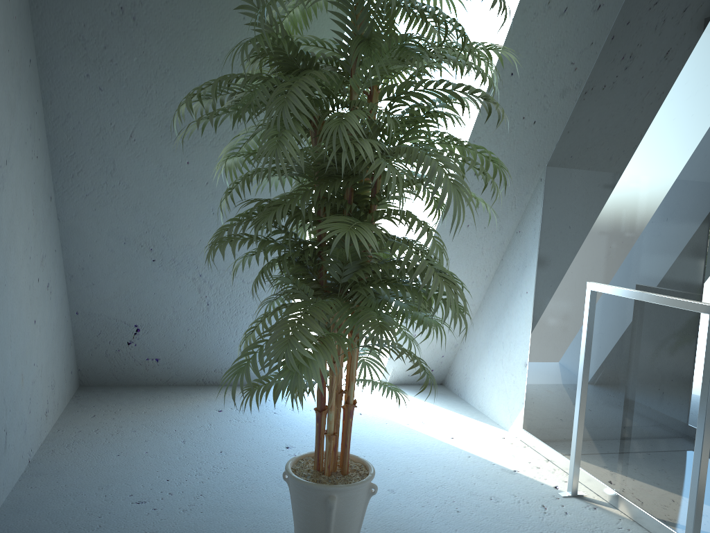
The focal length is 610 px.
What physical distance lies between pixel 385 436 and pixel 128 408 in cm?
133

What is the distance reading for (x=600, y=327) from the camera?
253cm

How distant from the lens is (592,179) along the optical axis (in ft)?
8.61

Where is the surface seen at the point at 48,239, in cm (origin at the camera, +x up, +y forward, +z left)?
(12, 259, 129)

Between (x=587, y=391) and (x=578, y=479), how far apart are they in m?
0.36

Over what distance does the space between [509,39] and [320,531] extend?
6.53 feet

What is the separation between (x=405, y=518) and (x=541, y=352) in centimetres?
115

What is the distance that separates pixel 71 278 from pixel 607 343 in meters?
2.46

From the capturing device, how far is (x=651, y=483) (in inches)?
87.2

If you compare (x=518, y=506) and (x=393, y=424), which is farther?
(x=393, y=424)

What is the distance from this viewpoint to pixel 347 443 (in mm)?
1912

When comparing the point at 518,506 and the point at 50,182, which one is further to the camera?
the point at 50,182

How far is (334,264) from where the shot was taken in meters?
1.79

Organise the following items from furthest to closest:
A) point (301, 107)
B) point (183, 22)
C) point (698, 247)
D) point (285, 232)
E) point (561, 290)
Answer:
point (561, 290) → point (183, 22) → point (698, 247) → point (285, 232) → point (301, 107)

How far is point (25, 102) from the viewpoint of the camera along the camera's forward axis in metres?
2.15

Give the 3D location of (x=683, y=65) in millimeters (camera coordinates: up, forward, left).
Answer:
(703, 2155, -1153)

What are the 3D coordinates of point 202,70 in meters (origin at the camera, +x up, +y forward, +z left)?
(0.76, 2.39, 0.59)

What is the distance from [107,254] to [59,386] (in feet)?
2.24

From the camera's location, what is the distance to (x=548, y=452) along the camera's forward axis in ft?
9.31

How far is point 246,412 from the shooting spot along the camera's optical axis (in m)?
3.23

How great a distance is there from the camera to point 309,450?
276 centimetres

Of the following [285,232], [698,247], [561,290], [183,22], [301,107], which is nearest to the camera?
[301,107]

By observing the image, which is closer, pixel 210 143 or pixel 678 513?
pixel 678 513
